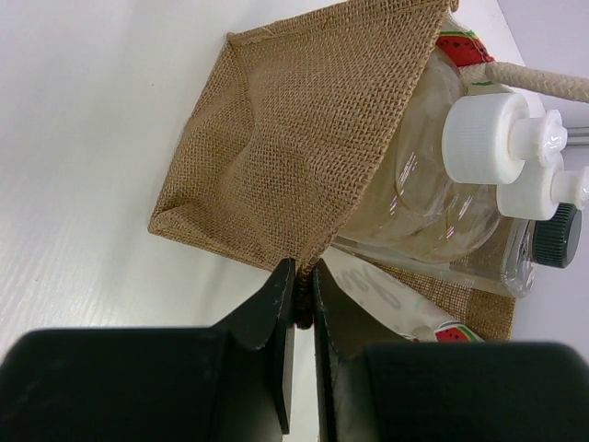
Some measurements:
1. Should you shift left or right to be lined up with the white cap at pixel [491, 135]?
Right
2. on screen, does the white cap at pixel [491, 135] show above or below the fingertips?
Above
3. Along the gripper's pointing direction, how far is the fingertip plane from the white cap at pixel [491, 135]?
About 12mm
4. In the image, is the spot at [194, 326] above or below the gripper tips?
Below
